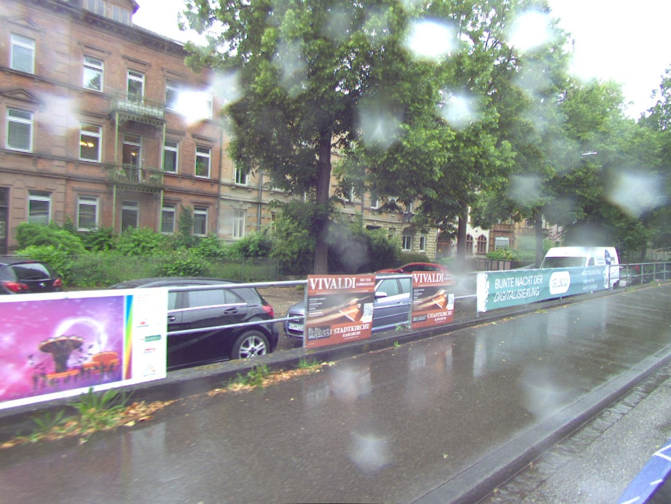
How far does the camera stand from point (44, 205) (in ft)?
70.0

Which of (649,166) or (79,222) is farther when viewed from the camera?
(649,166)

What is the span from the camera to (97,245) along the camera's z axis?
766 inches

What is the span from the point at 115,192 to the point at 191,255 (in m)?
5.27

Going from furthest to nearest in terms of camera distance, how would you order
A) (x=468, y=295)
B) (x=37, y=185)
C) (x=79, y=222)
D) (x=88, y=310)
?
(x=79, y=222)
(x=37, y=185)
(x=468, y=295)
(x=88, y=310)

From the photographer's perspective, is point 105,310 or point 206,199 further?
point 206,199

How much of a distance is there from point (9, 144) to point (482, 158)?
21.8 meters

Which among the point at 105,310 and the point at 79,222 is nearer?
the point at 105,310

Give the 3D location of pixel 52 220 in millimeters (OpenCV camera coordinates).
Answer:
(-14289, -1540, 20931)

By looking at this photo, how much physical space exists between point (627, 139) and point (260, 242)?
97.4 feet

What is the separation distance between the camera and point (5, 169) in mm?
19454

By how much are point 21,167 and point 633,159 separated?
36.0 m

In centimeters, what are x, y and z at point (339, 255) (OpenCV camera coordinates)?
(26, 20, 2503)

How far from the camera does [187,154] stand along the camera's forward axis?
83.7 ft

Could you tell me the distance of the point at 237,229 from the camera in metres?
28.3

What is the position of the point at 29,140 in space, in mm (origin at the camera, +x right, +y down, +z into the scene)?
(-14961, -5252, 20279)

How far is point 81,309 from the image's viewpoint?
3.35 m

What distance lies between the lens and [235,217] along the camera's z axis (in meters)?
28.0

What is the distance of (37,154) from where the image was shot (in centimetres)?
2029

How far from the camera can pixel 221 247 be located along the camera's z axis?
927 inches

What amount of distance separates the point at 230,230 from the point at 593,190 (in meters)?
24.0

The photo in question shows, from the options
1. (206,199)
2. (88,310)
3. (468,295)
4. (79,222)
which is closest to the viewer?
(88,310)

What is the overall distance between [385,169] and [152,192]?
16.8 meters
